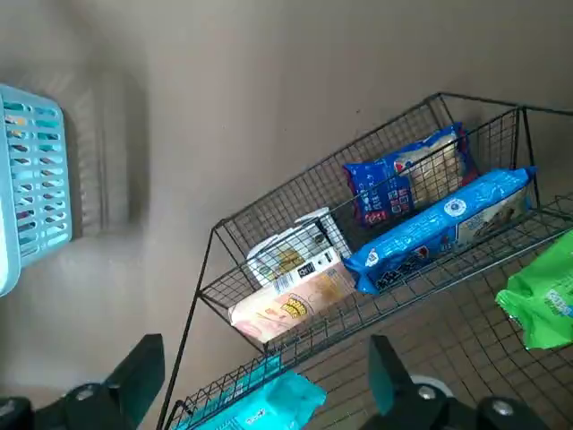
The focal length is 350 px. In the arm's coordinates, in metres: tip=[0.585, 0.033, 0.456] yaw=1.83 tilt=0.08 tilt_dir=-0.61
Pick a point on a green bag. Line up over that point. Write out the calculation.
Green bag: at (543, 300)
Where the gripper would land: (299, 205)
Offset right in the picture ~ 0.159 m
Offset up in the picture ~ -0.007 m
Picture right, in the arm's axes = (cos(yaw), sin(yaw)) = (cos(1.83), sin(1.83)) = (-0.256, 0.967)
Picture up, in the arm's axes = (-sin(yaw), cos(yaw)) = (-0.967, -0.256)
Move = offset right * picture right + offset up * picture up = 0.159 * (-0.256, 0.967) + (-0.007) * (-0.967, -0.256) = (-0.034, 0.156) m
New position = tip + move = (0.585, 0.033) + (-0.034, 0.156) = (0.551, 0.189) m
Length of the move = sqrt((-0.034)**2 + 0.156**2) = 0.160 m
Lined up to begin with (within 0.02 m)? 0.160 >= 0.02, so no
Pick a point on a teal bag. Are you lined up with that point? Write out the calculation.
Teal bag: at (268, 403)
Where the gripper would land: (299, 205)
Offset right in the picture ~ -0.010 m
Offset up in the picture ~ -0.086 m
Picture right, in the arm's axes = (cos(yaw), sin(yaw)) = (cos(1.83), sin(1.83)) = (-0.256, 0.967)
Picture up, in the arm's axes = (-sin(yaw), cos(yaw)) = (-0.967, -0.256)
Move = offset right * picture right + offset up * picture up = -0.010 * (-0.256, 0.967) + (-0.086) * (-0.967, -0.256) = (0.086, 0.012) m
New position = tip + move = (0.585, 0.033) + (0.086, 0.012) = (0.671, 0.045) m
Length of the move = sqrt(0.086**2 + 0.012**2) = 0.087 m
Lined up (within 0.02 m)? 0.087 >= 0.02, so no
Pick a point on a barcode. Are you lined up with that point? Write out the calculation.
Barcode: at (282, 283)
Where the gripper would land: (299, 205)
Offset right in the picture ~ -0.015 m
Offset up in the picture ~ -0.068 m
Picture right, in the arm's axes = (cos(yaw), sin(yaw)) = (cos(1.83), sin(1.83)) = (-0.256, 0.967)
Picture up, in the arm's axes = (-sin(yaw), cos(yaw)) = (-0.967, -0.256)
Move = offset right * picture right + offset up * picture up = -0.015 * (-0.256, 0.967) + (-0.068) * (-0.967, -0.256) = (0.070, 0.003) m
New position = tip + move = (0.585, 0.033) + (0.070, 0.003) = (0.655, 0.036) m
Length of the move = sqrt(0.070**2 + 0.003**2) = 0.070 m
Lined up (within 0.02 m)? 0.070 >= 0.02, so no
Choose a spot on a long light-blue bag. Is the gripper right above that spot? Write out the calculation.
Long light-blue bag: at (443, 229)
Where the gripper would land: (299, 205)
Offset right in the picture ~ 0.165 m
Offset up in the picture ~ -0.001 m
Picture right, in the arm's axes = (cos(yaw), sin(yaw)) = (cos(1.83), sin(1.83)) = (-0.256, 0.967)
Picture up, in the arm's axes = (-sin(yaw), cos(yaw)) = (-0.967, -0.256)
Move = offset right * picture right + offset up * picture up = 0.165 * (-0.256, 0.967) + (-0.001) * (-0.967, -0.256) = (-0.041, 0.160) m
New position = tip + move = (0.585, 0.033) + (-0.041, 0.160) = (0.544, 0.193) m
Length of the move = sqrt((-0.041)**2 + 0.160**2) = 0.165 m
Lined up (within 0.02 m)? 0.165 >= 0.02, so no
